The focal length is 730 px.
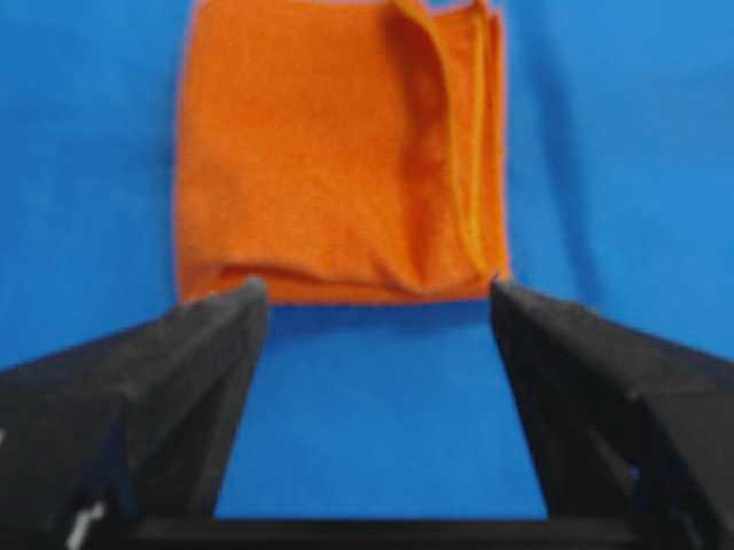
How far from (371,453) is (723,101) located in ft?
0.752

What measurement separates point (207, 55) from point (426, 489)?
8.95 inches

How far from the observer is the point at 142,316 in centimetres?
31.5

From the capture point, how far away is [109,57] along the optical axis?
0.367 metres

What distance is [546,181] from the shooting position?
12.83 inches

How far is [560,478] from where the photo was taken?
119 millimetres

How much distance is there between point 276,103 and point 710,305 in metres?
0.210

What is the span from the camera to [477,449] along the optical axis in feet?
0.941

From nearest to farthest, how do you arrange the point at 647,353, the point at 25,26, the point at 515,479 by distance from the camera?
the point at 647,353, the point at 515,479, the point at 25,26

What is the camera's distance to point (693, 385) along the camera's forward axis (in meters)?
0.081

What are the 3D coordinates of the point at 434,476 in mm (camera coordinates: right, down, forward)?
(31, 80, 284)

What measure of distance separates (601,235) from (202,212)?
174 mm

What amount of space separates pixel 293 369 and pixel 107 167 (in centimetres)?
13.4

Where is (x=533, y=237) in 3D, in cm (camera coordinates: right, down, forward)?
(7.8, -1.4, 31.5)

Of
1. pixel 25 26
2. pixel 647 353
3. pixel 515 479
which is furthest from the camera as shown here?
pixel 25 26

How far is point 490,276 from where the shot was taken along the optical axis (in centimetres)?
30.3

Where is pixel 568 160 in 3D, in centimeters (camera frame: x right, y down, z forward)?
(9.7, -4.9, 32.9)

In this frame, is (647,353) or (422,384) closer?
(647,353)

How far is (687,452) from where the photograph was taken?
0.228ft

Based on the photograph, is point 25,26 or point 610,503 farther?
point 25,26

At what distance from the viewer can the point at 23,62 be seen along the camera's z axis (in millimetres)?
369

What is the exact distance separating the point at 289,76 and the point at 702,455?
1.011 ft
